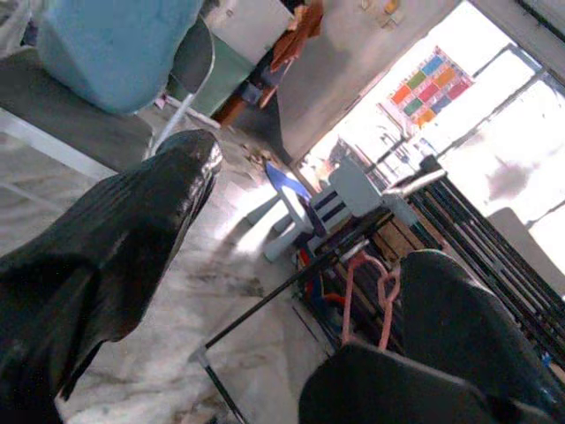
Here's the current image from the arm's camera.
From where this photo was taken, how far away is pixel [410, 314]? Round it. Somewhere near 0.09 m.
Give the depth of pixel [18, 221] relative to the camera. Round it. The depth is 0.94 m.
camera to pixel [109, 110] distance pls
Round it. Somewhere near 0.88 m.
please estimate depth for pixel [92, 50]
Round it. Depth: 0.82 m.
